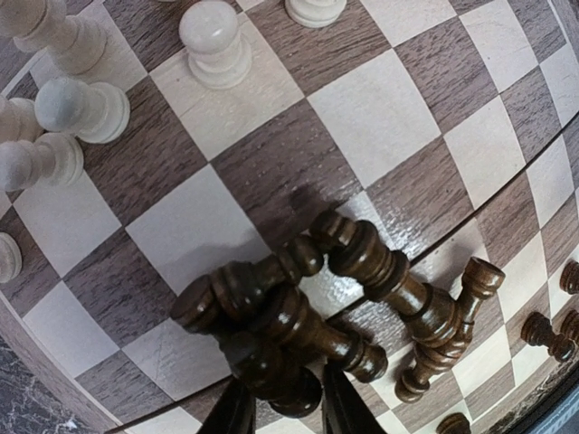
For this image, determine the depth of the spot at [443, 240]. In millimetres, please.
Approx. 91 millimetres

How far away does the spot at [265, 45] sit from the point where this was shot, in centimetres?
Approx. 7.3 centimetres

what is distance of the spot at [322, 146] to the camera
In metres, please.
Approx. 0.080 metres

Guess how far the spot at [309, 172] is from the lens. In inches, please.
Approx. 3.2 inches

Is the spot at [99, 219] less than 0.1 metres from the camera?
Yes

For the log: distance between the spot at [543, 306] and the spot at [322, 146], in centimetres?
Approx. 13.2 centimetres

